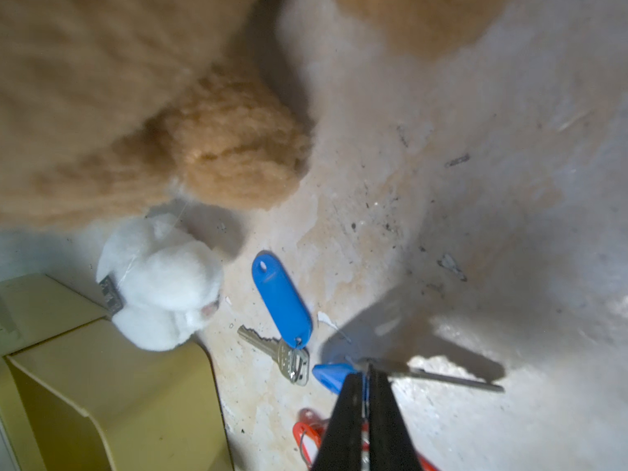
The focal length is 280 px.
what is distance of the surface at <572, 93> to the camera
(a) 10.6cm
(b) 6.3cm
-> b
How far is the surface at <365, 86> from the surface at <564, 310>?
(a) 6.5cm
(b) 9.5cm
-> b
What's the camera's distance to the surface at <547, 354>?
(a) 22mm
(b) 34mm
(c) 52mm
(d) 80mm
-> d
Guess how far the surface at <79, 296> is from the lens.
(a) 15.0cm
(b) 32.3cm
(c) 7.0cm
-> b
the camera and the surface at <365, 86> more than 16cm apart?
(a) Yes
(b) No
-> b
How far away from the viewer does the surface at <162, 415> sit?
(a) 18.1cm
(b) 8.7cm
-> a
